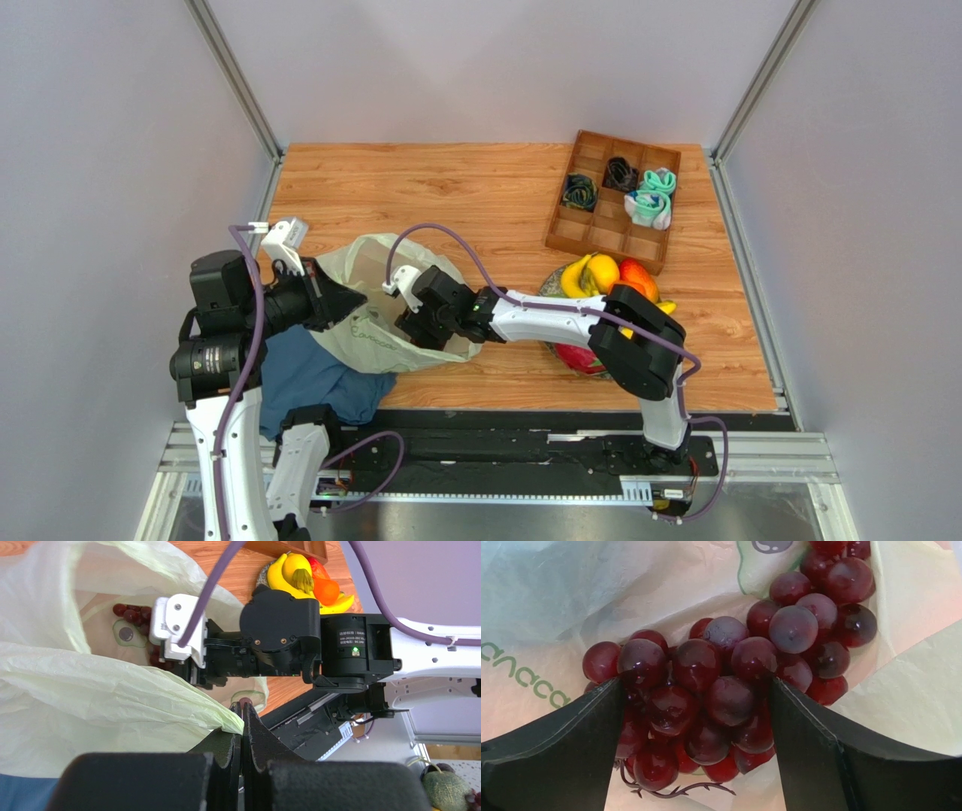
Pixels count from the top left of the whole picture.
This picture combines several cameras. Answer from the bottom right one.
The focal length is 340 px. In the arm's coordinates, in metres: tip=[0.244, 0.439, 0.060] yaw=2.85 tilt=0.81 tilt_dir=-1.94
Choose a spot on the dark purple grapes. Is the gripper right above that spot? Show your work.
Dark purple grapes: at (734, 673)
Going straight down, the gripper lands at: (693, 687)
Offset right in the picture ≈ 0.018 m
Offset up in the picture ≈ 0.005 m
Picture right, in the arm's axes = (cos(yaw), sin(yaw)) = (cos(2.85), sin(2.85)) = (-0.958, 0.287)
Picture up, in the arm's axes = (-sin(yaw), cos(yaw)) = (-0.287, -0.958)
Move = offset right × picture right + offset up × picture up = 0.018 × (-0.958, 0.287) + 0.005 × (-0.287, -0.958) = (-0.019, 0.000) m
New position = tip + move = (0.244, 0.439) + (-0.019, 0.000) = (0.225, 0.439) m
Distance to move = √((-0.019)² + 0.000²) = 0.019 m
Lined up (within 0.02 m)? 0.019 < 0.02, so yes
